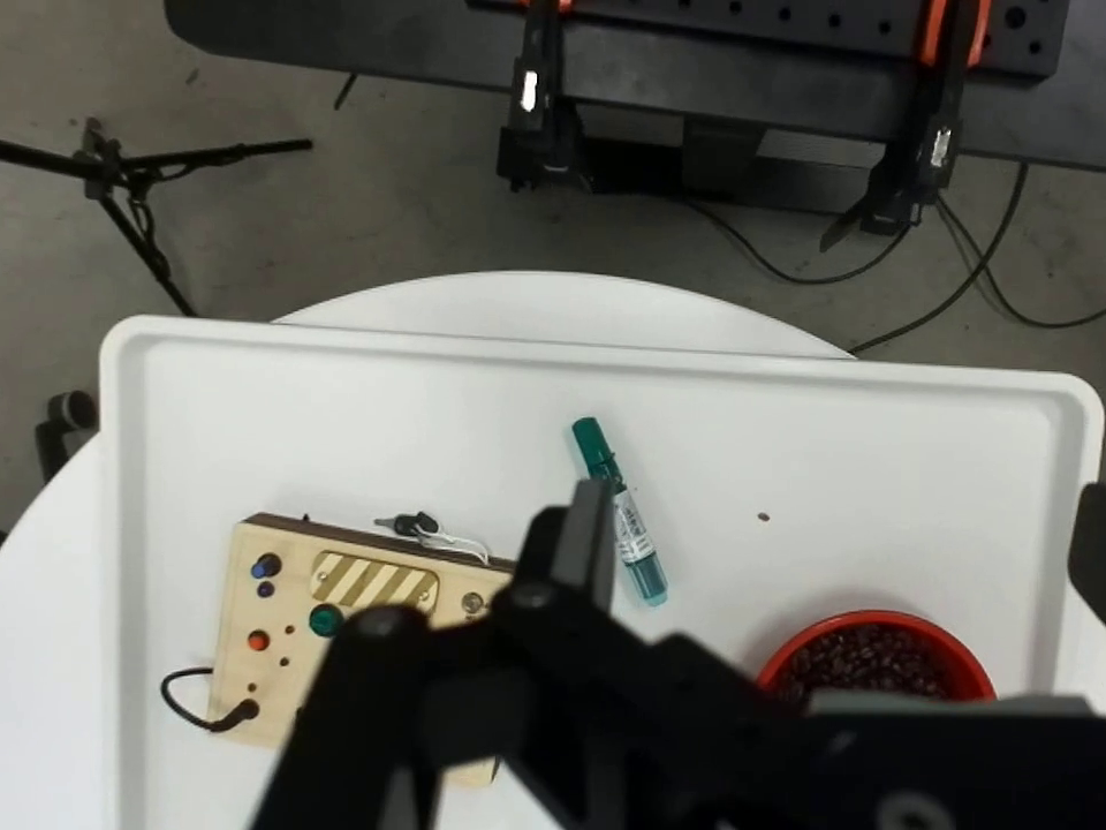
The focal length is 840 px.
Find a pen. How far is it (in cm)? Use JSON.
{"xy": [636, 566], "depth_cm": 58.0}
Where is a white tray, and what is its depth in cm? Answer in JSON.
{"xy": [913, 468], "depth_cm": 57.7}
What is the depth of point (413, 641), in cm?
10.4
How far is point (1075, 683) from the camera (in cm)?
58.4
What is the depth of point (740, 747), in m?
0.083
